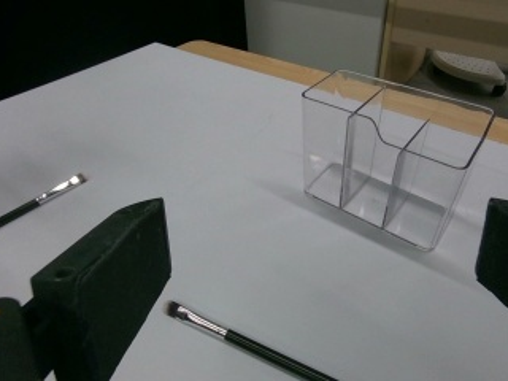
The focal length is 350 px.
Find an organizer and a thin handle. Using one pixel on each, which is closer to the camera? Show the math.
Organizer: pixel (400, 121), depth ≈ 28.5 cm
Thin handle: pixel (234, 337), depth ≈ 22.2 cm
Compare the depths: 22.2 < 28.5
Closer to the camera: thin handle
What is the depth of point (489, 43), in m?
1.257
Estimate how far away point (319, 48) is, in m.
1.631
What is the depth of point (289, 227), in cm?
29.6
